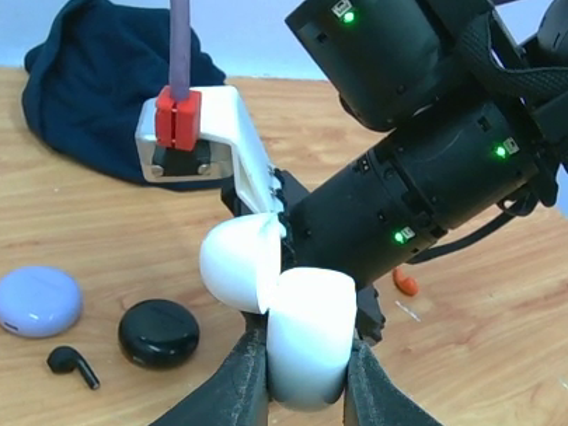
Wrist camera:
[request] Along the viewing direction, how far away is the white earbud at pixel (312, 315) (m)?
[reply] 0.119 metres
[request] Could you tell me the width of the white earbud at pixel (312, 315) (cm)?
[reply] 1.9 centimetres
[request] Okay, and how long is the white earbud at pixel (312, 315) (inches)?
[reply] 1.3 inches
